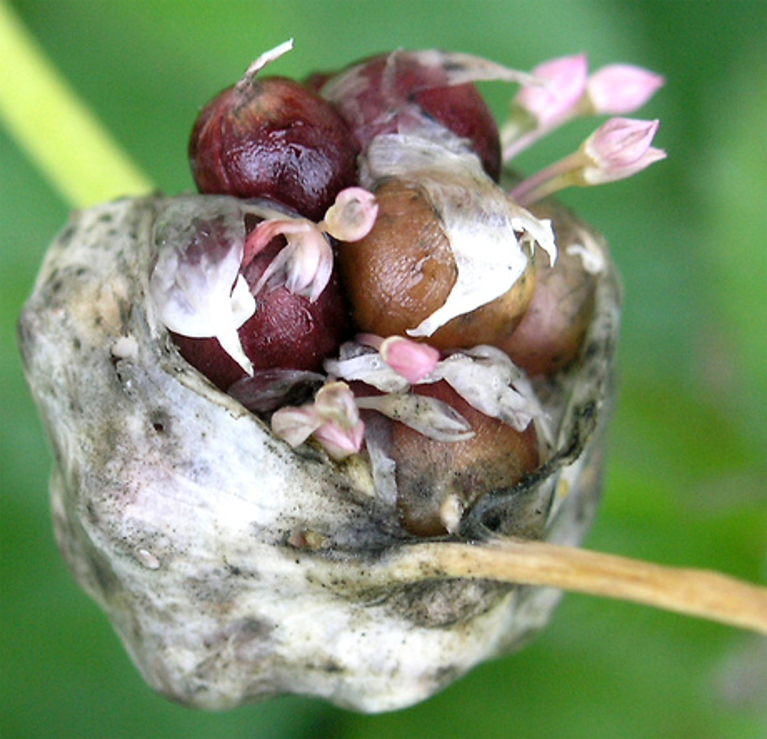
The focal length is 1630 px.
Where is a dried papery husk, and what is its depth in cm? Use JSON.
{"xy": [260, 506], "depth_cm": 7.8}
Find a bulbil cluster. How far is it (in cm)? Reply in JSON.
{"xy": [396, 262], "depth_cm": 7.5}
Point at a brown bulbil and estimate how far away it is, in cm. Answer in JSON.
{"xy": [419, 276], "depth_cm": 7.5}
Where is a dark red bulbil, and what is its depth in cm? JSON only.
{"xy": [421, 94], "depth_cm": 8.3}
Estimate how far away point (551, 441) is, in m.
0.08
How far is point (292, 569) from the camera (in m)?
0.08
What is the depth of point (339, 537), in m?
0.08
